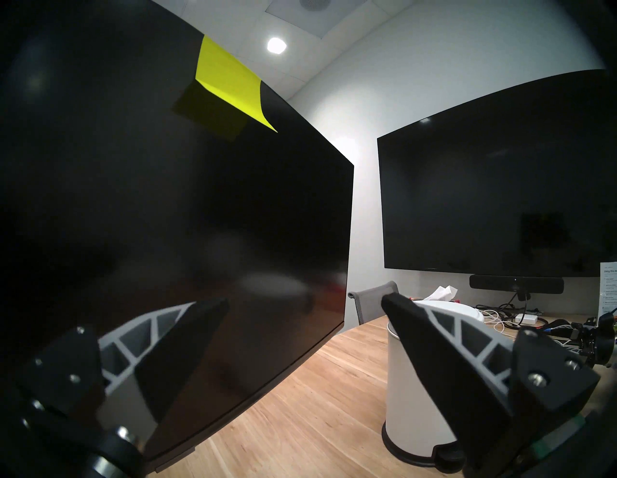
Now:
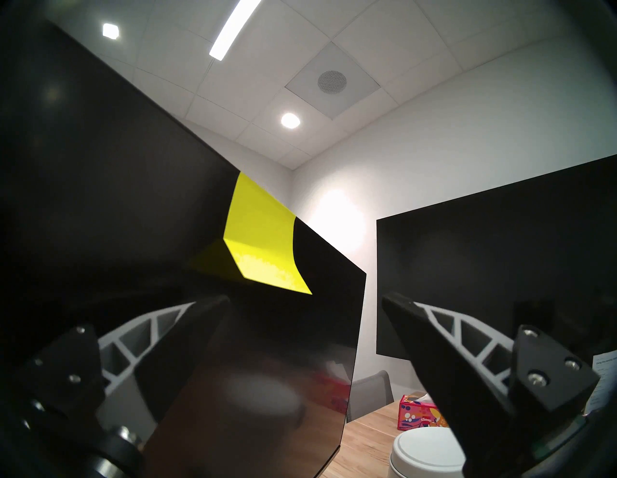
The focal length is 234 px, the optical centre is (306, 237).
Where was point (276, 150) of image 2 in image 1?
[266, 80]
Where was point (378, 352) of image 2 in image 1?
[386, 266]
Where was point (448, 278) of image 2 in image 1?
[450, 188]
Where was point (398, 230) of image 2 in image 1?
[399, 149]
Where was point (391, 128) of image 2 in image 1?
[385, 40]
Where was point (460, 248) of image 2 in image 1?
[461, 156]
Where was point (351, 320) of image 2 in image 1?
[339, 202]
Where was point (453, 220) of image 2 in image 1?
[453, 129]
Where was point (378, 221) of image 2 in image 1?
[379, 139]
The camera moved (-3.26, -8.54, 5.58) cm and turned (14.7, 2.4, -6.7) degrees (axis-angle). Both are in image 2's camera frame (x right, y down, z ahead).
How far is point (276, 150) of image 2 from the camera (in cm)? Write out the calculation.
Same point in image 1: (266, 80)
Lens distortion: too large to triangulate
Estimated depth ≈ 289.4 cm
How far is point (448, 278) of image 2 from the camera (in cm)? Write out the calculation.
Same point in image 1: (450, 188)
Lens distortion: too large to triangulate
Estimated depth ≈ 126.3 cm
